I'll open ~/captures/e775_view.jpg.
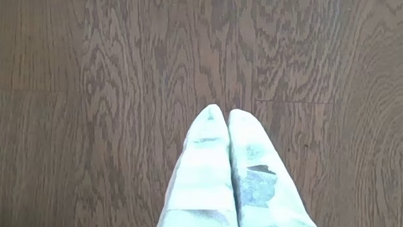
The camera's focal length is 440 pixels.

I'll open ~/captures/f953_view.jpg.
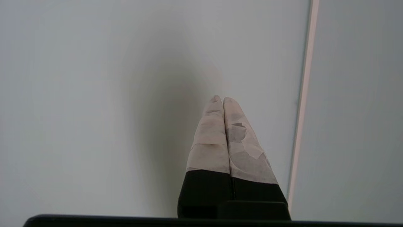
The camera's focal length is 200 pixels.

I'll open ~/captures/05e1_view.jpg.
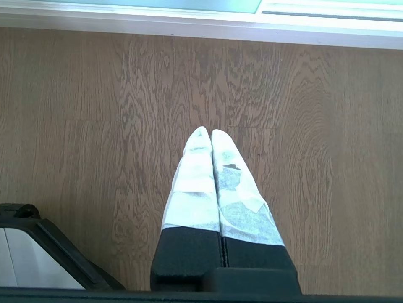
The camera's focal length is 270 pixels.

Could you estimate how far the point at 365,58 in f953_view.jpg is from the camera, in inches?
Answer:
about 15.7 in
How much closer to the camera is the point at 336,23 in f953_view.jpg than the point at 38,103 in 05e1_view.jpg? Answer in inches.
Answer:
9.5 in
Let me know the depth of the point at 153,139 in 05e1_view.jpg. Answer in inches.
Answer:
about 25.4 in
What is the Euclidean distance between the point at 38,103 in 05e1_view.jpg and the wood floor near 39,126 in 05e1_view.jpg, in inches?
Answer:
about 2.2 in
